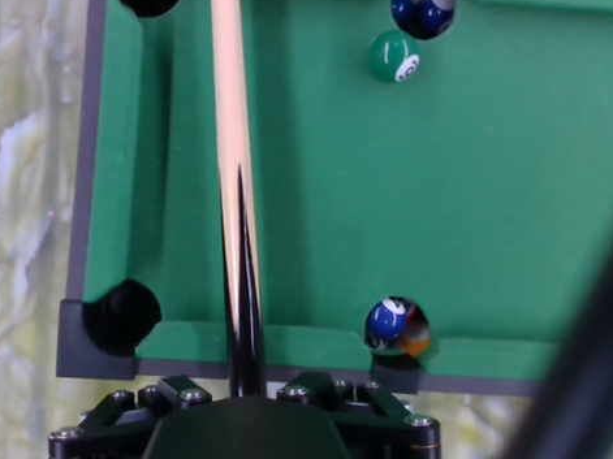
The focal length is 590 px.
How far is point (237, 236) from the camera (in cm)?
27.9
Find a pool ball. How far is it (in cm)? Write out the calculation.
Position in the image: (387, 316)
Edge pixels: (385, 299), (385, 340)
Size in pixels = 340 - 299 = 41 px
Actual size: about 2.3 cm
Distance = focal length * actual size / size in pixels = 590 * 2.3 / 41 = 33.1 cm
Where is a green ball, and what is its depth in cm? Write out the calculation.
Position in the image: (395, 51)
Edge pixels: (368, 55), (419, 55)
Size in pixels = 419 - 368 = 51 px
Actual size: about 2.5 cm
Distance = focal length * actual size / size in pixels = 590 * 2.5 / 51 = 28.9 cm
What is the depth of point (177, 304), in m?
0.313
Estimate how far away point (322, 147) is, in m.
0.313
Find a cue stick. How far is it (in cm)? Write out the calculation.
Position in the image: (245, 330)
Edge pixels: (220, 194), (253, 192)
Size in pixels = sqrt((253 - 220)^2 + (194 - 192)^2) = 33 px
Actual size: about 1.6 cm
Distance = focal length * actual size / size in pixels = 590 * 1.6 / 33 = 28.6 cm
